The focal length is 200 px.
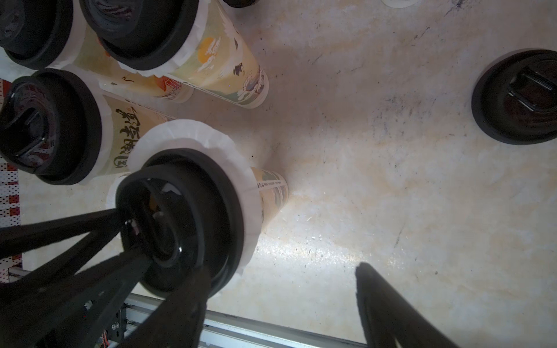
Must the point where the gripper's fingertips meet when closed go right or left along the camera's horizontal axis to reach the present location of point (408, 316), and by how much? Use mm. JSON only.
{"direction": "right", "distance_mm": 41}

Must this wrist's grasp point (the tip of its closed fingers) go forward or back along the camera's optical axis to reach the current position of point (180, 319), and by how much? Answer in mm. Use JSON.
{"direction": "back", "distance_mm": 24}

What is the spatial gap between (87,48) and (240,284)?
0.332 m

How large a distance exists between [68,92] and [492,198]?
1.390 ft

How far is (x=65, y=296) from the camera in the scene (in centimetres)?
8.3

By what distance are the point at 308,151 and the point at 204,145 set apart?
0.180 metres

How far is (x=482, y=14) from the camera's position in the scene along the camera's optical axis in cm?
21.9

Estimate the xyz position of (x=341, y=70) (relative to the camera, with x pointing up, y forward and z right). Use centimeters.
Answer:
(12.7, 26.4, 8.2)

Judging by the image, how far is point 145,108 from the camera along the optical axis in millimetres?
216

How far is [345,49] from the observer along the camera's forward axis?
0.857 ft

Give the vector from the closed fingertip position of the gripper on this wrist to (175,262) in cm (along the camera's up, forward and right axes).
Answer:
(-0.1, 2.2, -6.4)

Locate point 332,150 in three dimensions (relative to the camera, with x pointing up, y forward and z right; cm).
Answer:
(2.7, 27.0, 7.2)

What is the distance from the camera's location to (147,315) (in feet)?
1.225

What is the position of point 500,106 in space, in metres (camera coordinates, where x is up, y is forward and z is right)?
(0.063, 0.203, 0.230)

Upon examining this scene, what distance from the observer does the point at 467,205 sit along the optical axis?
0.229m

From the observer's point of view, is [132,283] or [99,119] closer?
[132,283]

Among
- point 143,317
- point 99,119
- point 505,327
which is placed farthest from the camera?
point 143,317

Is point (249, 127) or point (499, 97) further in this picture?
point (249, 127)

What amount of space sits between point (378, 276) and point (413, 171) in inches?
8.17

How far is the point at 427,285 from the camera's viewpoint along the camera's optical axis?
9.56 inches

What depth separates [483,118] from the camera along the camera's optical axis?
21.5 cm

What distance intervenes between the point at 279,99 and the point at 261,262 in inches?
9.22

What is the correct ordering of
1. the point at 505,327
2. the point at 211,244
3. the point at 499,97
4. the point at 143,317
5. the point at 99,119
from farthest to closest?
the point at 143,317, the point at 505,327, the point at 499,97, the point at 99,119, the point at 211,244

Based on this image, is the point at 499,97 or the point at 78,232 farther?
the point at 499,97

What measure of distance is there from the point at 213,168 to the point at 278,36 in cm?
25.4

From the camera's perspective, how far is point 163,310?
6.6cm

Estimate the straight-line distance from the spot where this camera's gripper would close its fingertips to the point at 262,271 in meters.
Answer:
0.232
